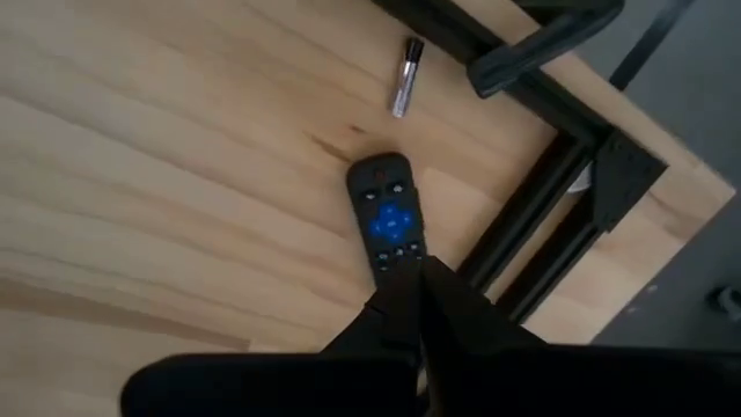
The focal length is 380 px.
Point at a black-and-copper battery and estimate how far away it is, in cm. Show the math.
Pixel: (415, 45)
Edges: (397, 116), (416, 38)
Span in pixels = √((416 - 397)² + (116 - 38)²) = 80 px
Physical span ≈ 4.5 cm
Distance from the camera = focal length × physical span / span in pixels = 380 × 4.5 / 80 = 21.4 cm
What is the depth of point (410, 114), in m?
0.234
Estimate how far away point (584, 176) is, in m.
0.260
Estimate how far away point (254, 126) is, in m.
0.221
